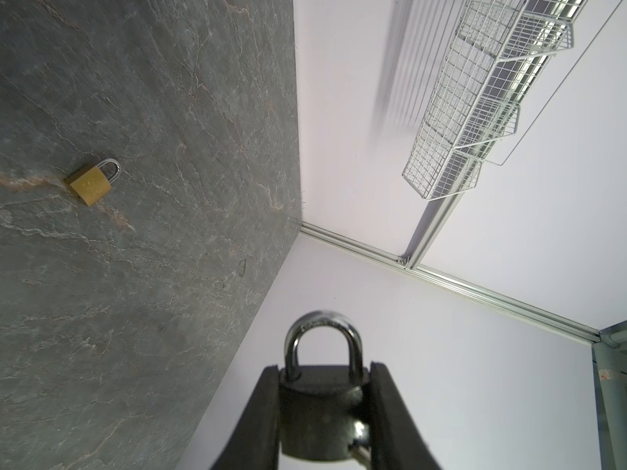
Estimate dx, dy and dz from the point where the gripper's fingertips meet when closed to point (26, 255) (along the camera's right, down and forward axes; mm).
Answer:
(-218, -35, 110)

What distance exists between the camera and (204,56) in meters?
0.300

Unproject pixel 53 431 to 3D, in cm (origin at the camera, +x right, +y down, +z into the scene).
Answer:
(-26.1, 18.4, 27.3)

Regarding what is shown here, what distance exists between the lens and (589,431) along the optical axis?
664 mm

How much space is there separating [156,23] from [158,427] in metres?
0.543

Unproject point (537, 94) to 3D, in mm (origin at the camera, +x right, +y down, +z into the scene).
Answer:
(348, -205, 399)

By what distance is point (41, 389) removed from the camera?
0.816 ft

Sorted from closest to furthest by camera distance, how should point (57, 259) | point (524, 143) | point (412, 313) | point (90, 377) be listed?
point (57, 259), point (90, 377), point (524, 143), point (412, 313)

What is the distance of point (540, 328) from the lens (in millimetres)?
798

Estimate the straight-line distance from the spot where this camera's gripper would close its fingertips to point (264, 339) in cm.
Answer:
69.4

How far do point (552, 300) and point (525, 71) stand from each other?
648mm

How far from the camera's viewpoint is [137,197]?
27.7cm

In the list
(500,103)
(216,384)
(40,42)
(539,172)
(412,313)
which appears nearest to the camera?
(40,42)

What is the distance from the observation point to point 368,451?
0.234 ft

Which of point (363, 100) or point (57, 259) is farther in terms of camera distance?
point (363, 100)

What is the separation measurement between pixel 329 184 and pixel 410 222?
0.842 ft

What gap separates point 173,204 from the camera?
0.326 metres

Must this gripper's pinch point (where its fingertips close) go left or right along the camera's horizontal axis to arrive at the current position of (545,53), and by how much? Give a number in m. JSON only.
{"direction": "right", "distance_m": 0.306}

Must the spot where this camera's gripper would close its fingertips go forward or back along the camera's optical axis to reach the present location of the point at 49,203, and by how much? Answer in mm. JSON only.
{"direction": "forward", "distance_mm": 113}

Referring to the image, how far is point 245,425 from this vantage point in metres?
0.060

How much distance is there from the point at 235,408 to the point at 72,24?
0.708 meters

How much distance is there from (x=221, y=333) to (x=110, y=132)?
0.442m

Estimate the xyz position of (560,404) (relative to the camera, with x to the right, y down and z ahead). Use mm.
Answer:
(660, 423, 695)

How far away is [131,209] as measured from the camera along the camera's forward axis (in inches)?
10.85

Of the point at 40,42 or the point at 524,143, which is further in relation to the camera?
the point at 524,143

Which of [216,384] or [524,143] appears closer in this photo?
[524,143]

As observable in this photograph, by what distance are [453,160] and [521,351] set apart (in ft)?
1.994
